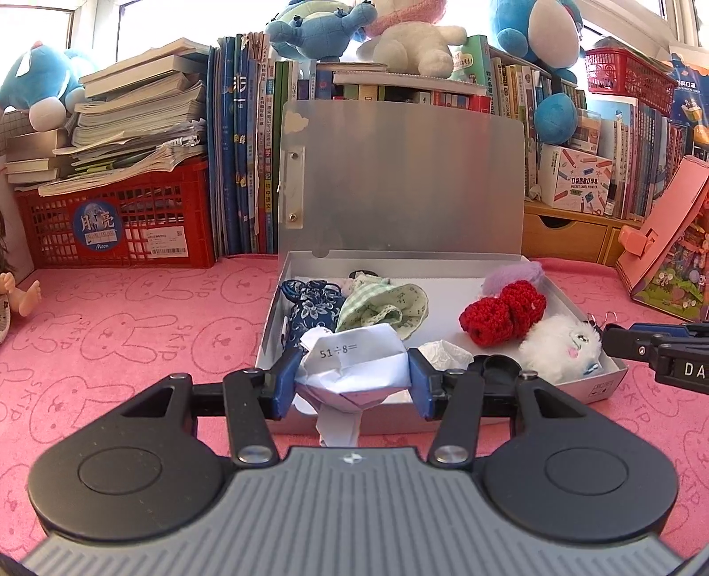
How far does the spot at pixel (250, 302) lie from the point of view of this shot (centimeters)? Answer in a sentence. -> The spot at pixel (250, 302) appears at a camera distance of 33.8 cm.
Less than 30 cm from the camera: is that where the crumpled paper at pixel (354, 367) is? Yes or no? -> yes
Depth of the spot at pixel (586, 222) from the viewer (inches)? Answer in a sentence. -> Relative to the camera, the spot at pixel (586, 222) sits at a depth of 16.9 in.
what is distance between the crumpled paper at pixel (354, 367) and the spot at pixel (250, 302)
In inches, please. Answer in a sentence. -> The direct distance between the crumpled paper at pixel (354, 367) and the spot at pixel (250, 302) works out to 9.1 in.
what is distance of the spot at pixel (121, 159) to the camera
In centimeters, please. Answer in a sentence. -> The spot at pixel (121, 159) sits 30.4 cm from the camera.
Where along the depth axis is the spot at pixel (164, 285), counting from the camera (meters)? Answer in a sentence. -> The spot at pixel (164, 285) appears at a camera distance of 0.357 m.
